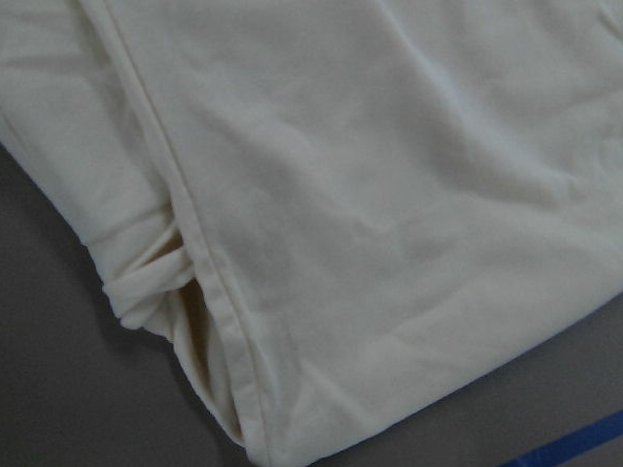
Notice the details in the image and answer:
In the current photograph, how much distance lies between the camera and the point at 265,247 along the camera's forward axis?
15.0 cm

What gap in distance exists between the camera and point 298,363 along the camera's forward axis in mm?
160

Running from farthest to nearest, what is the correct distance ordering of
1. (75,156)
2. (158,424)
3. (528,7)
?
(528,7) > (158,424) > (75,156)

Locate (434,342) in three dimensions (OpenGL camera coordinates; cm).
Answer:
(4.4, -3.9, -17.5)

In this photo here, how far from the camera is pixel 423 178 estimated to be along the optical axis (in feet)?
0.572

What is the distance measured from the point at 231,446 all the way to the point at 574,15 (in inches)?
7.84

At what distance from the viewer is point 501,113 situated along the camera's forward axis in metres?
0.180

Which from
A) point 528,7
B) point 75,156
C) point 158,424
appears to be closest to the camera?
point 75,156

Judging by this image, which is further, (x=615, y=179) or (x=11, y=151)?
(x=615, y=179)

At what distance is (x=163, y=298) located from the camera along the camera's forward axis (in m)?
0.149

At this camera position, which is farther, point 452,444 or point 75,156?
point 452,444

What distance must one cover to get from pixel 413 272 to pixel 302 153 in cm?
6.0

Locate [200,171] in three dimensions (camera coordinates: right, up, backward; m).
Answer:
(-0.031, 0.017, -0.138)

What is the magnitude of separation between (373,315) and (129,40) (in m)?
0.113

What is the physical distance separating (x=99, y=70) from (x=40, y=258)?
0.199 ft

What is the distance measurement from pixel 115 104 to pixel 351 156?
0.074m

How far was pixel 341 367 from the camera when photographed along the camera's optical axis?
0.166m

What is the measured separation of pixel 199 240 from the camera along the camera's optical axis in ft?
0.457

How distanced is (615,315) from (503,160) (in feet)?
0.266

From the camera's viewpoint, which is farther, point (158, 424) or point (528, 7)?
point (528, 7)

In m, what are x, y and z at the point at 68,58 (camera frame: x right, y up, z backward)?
(-0.063, 0.046, -0.127)

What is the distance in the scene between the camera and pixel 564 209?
0.621 feet

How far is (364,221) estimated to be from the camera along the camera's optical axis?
168 millimetres
